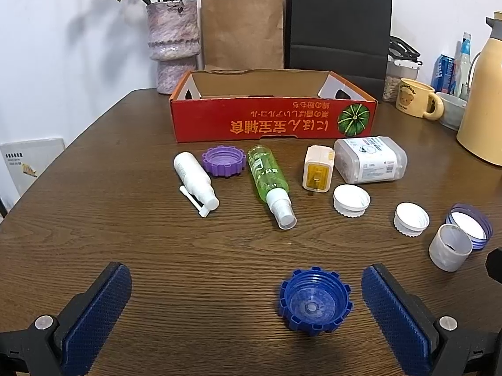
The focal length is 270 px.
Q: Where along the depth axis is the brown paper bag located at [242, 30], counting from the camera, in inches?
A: Its depth is about 23.1 inches.
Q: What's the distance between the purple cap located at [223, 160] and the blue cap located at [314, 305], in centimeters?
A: Looks like 20.7 centimeters.
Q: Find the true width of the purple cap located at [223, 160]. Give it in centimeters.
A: Around 5.4 centimeters across.
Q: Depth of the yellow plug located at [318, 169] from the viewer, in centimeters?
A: Its depth is about 29.3 centimeters.
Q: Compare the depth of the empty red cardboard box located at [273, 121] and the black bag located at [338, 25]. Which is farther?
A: The more distant is the black bag.
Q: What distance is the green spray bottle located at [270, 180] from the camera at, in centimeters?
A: It's roughly 28.1 centimeters from the lens.
